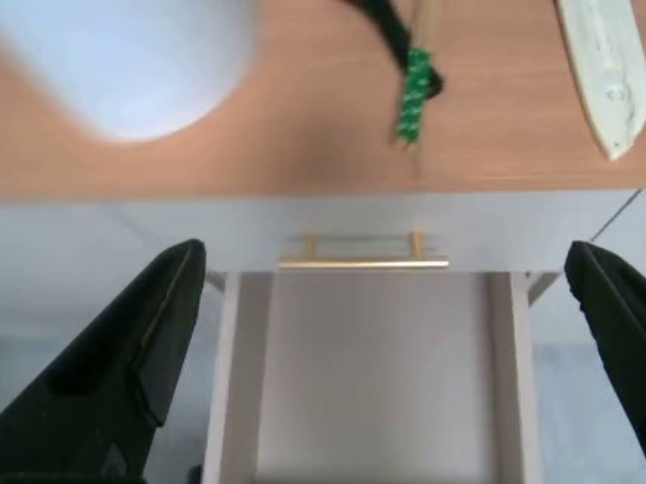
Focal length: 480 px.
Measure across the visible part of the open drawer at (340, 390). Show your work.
Actual size ≈ 32.7 cm
Endpoints: (216, 389), (533, 393)
Apparent size = √((533 - 216)² + (393 - 389)²) = 317 px
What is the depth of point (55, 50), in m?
0.218
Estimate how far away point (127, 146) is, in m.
0.323
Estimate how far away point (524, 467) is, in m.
0.472
